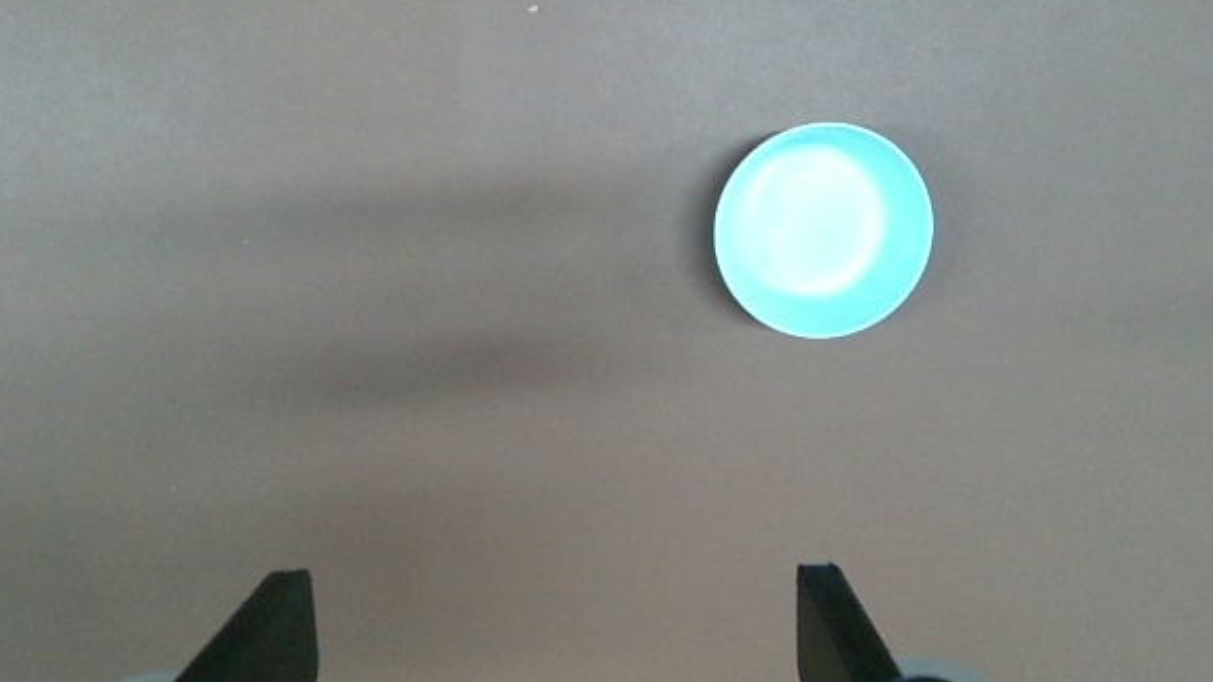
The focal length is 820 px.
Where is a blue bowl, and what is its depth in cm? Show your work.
Location: (824, 221)
Opposite edges: (714, 230), (932, 230)
Size in the image = 932 - 714 = 218 px
Actual size ≈ 12.0 cm
Depth = focal length × actual size / size in the image = 820 × 12.0 / 218 = 45.1 cm
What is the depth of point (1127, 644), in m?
0.535
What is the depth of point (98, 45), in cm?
48.5
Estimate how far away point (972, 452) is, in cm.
51.4
